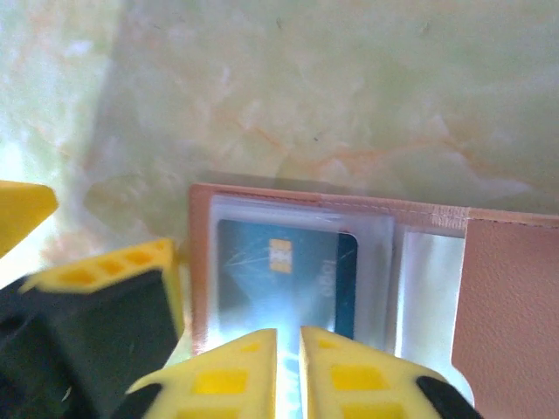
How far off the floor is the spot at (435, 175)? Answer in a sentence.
Measured up from the floor, the spot at (435, 175) is at 0.0 centimetres.
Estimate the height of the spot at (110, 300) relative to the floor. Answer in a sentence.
The spot at (110, 300) is 5.1 centimetres above the floor.
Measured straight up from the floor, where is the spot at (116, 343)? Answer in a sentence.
Relative to the floor, the height of the spot at (116, 343) is 4.8 centimetres.
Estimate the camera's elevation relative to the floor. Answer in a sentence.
The camera is 10.5 centimetres above the floor.
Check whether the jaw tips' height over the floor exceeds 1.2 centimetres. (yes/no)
yes
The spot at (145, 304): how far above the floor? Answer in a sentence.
Relative to the floor, the height of the spot at (145, 304) is 3.8 centimetres.
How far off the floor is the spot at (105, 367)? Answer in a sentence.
The spot at (105, 367) is 5.1 centimetres above the floor.
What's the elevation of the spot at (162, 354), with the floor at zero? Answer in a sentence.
Measured up from the floor, the spot at (162, 354) is at 2.7 centimetres.
